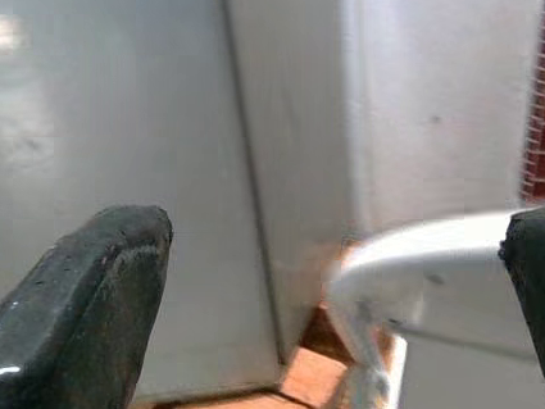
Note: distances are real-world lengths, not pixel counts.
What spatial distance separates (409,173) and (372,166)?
7.1 cm

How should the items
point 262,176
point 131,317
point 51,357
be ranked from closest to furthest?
point 51,357, point 131,317, point 262,176

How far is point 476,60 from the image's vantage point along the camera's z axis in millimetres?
809

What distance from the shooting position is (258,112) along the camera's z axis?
57.9cm

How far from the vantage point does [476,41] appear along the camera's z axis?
0.795m

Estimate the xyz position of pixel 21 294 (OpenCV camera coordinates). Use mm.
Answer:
(-32, 11, 68)

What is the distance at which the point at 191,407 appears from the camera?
819 mm

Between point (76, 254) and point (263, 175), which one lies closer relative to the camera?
point (76, 254)

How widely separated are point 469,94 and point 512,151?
0.122m

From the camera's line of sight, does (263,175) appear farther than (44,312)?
Yes

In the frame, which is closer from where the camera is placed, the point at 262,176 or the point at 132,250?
the point at 132,250

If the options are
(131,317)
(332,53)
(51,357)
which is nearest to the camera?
(51,357)

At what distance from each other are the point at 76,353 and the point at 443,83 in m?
0.871

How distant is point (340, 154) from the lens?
2.891 feet

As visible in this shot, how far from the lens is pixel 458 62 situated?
822mm

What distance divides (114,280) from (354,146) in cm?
88.4

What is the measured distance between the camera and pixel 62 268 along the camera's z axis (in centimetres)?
7.2

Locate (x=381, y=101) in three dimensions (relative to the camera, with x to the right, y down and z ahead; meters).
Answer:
(0.194, -0.183, 0.906)

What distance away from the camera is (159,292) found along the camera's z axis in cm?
9.8

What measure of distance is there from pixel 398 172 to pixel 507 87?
24.4 cm

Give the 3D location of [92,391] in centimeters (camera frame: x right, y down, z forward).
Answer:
(-2.4, 2.5, 7.0)

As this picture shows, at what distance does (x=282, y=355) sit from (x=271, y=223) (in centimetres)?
22.0

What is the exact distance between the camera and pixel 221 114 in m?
0.538
